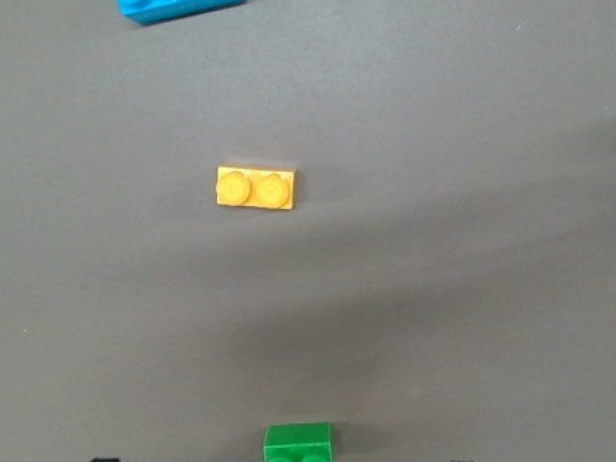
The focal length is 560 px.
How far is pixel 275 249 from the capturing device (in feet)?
1.66

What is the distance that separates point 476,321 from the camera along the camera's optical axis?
51.5 cm

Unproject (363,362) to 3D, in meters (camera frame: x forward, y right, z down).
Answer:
(0.525, 0.054, 0.127)

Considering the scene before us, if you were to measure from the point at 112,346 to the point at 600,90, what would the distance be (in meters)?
0.50

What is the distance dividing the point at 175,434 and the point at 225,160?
0.28 metres

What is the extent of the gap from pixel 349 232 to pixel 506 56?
0.657 ft

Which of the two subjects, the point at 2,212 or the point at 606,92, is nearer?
the point at 606,92

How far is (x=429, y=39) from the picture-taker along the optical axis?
47.0 centimetres

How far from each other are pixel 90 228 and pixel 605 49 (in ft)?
1.56

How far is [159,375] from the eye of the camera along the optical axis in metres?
0.53

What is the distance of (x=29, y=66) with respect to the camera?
0.48 meters

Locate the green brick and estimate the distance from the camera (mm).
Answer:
(296,452), 502 mm

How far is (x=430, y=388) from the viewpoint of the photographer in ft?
1.74

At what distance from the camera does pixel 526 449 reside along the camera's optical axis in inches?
21.27

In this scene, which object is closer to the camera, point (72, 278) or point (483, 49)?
point (483, 49)

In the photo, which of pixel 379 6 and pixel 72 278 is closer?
pixel 379 6

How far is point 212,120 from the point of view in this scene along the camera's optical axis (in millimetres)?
487

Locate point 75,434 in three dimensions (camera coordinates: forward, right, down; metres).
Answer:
(0.547, -0.233, 0.204)
